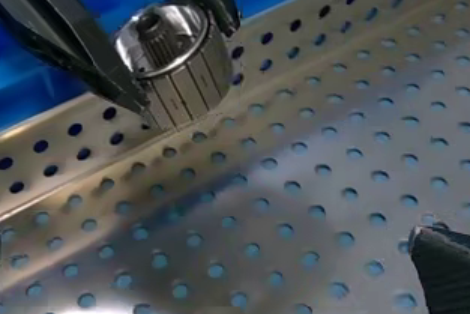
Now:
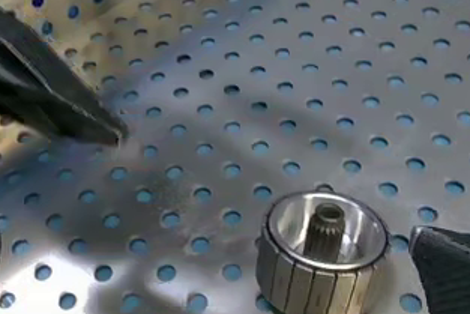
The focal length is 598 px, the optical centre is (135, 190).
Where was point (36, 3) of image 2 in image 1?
hidden
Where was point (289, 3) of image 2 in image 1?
[451, 118]
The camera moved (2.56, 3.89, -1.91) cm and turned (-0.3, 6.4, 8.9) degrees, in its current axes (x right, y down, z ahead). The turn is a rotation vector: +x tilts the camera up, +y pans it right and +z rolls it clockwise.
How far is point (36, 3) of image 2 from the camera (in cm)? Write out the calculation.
Same point in image 1: hidden, so can't triangulate
Depth by eye ~ 27.2 cm
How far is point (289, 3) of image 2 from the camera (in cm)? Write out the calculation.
Same point in image 1: (451, 118)
Lens distortion: small
Without the rotation = (451, 118) rotated by (0.3, -6.4, -8.9) degrees = (356, 78)
Parallax in y = 78 - 3 = 75 px
Pixels from centre = 78 - 190 = -112 px
Depth = (focal length * move down - pixels from centre * move ahead) / parallax = (598 * 3.89 - (-112) * (-1.91)) / 75 = (2326.22 - 213.92) / 75 = 2112.3 / 75 = 28.2 cm
